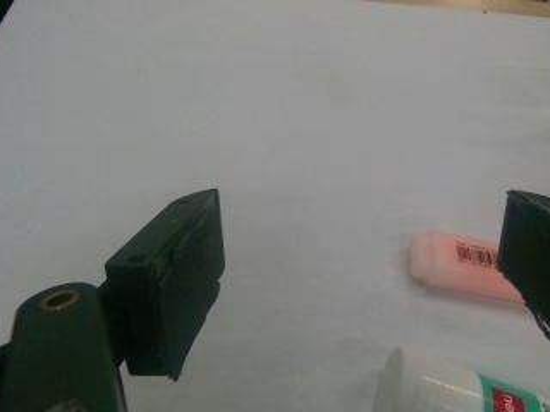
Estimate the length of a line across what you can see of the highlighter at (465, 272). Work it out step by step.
Actual span ≈ 2.4 cm
Edge pixels: (461, 293), (472, 239)
Apparent span = sqrt((472 - 461)^2 + (293 - 239)^2) = 55 px
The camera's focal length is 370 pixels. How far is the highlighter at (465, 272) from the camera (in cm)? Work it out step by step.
Depth = focal length * actual span / apparent span = 370 * 2.4 / 55 = 16.1 cm
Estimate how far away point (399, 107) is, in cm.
24.9
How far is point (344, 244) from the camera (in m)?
0.172
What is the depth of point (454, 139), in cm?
23.8
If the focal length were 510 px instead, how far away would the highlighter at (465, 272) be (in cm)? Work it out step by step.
Depth = focal length * actual span / apparent span = 510 * 2.4 / 55 = 22.3 cm
